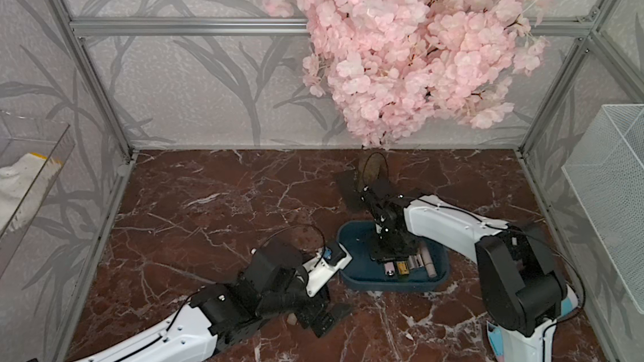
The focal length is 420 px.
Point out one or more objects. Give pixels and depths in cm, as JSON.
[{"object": "pink cherry blossom tree", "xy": [414, 29], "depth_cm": 61.8}]
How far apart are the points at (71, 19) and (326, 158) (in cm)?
70.8
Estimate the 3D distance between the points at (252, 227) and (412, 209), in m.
0.48
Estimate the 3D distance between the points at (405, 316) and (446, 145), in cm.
58.4
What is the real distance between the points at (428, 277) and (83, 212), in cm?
86.5
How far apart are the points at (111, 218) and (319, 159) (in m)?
0.59
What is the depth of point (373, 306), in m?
0.93
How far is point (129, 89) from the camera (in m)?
1.11
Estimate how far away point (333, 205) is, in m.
1.10
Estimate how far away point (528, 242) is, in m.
0.56
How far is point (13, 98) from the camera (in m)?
0.82
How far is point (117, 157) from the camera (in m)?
1.24
